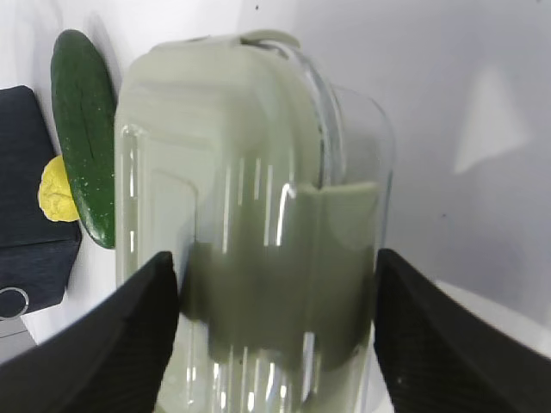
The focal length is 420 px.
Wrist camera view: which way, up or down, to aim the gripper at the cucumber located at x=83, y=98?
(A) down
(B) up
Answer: (B) up
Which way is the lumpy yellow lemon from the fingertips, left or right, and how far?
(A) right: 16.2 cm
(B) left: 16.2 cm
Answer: (B) left: 16.2 cm
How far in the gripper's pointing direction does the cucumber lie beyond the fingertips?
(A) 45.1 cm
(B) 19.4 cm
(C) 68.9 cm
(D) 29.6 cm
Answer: (B) 19.4 cm
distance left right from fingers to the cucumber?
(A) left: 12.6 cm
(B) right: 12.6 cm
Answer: (A) left: 12.6 cm
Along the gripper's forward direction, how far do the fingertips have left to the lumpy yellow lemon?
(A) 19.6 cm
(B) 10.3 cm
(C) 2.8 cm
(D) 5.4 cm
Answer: (A) 19.6 cm
